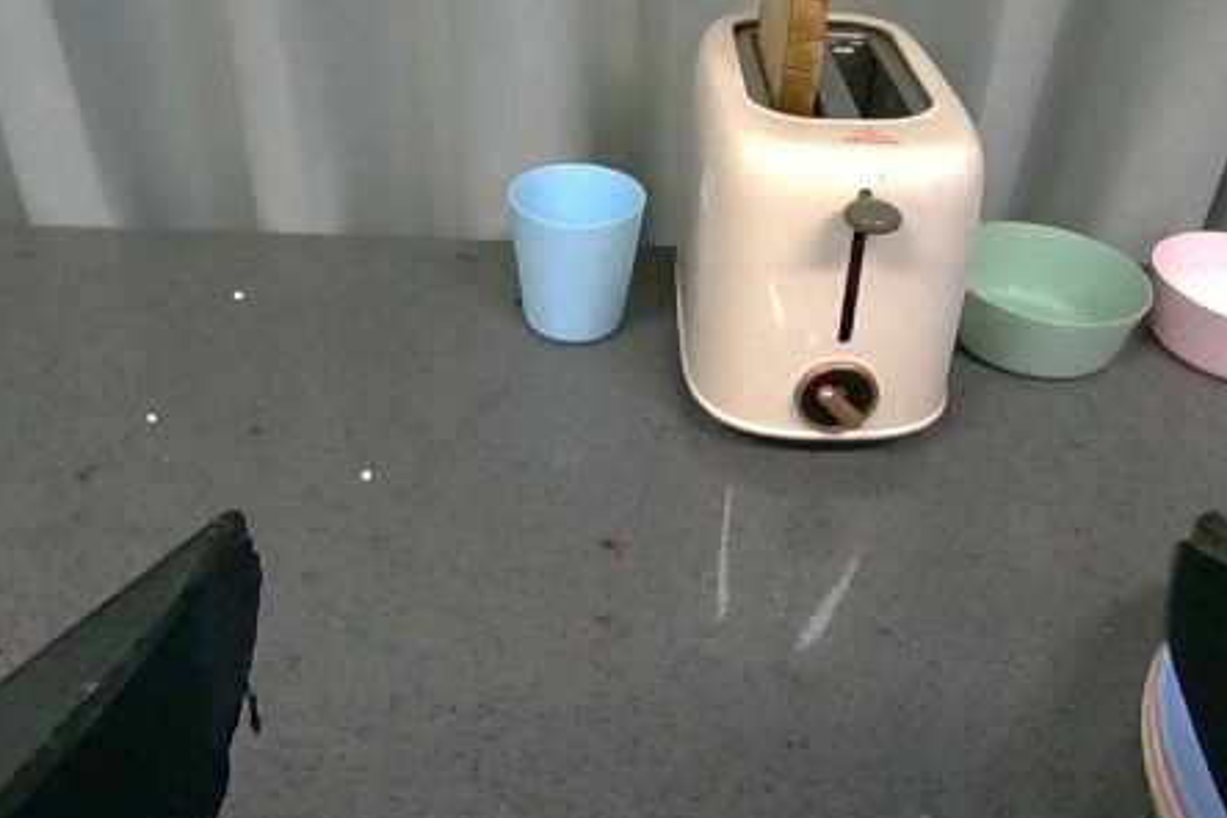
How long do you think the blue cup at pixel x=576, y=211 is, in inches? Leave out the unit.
4.1
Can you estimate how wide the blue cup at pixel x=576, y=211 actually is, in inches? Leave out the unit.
2.6
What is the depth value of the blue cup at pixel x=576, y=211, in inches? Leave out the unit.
25.6
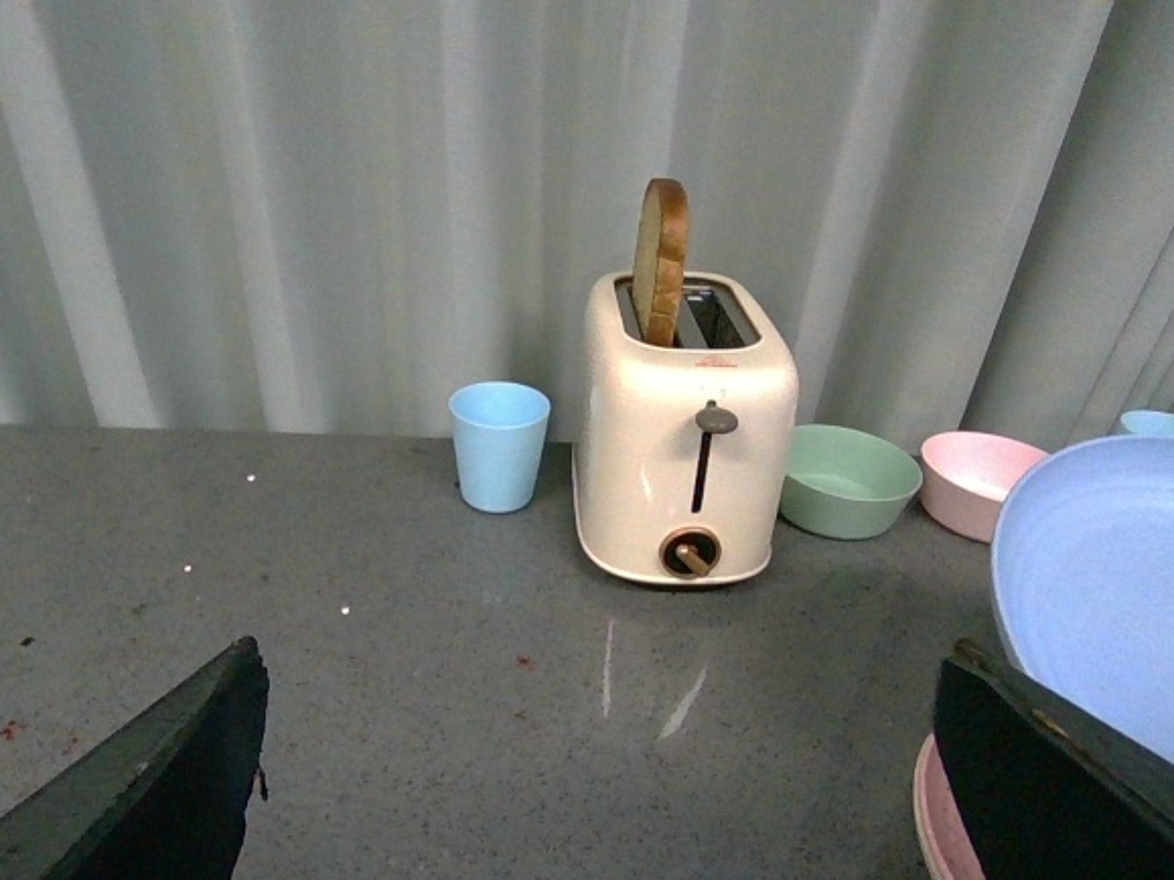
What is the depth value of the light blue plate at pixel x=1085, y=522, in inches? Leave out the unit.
13.6
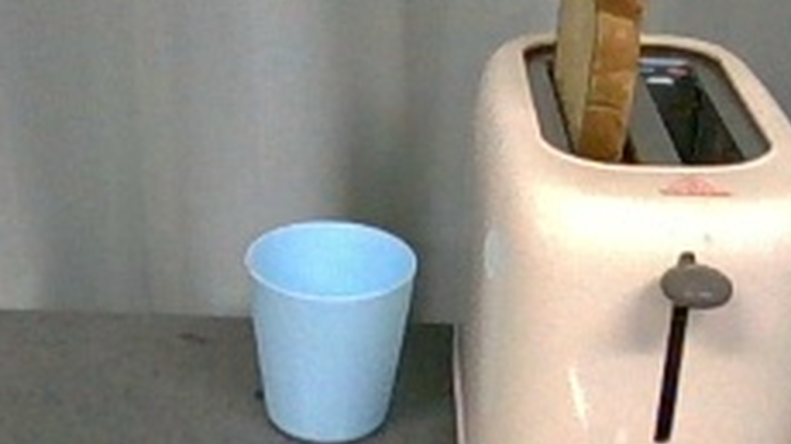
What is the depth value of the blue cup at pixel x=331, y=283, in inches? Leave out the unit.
25.7
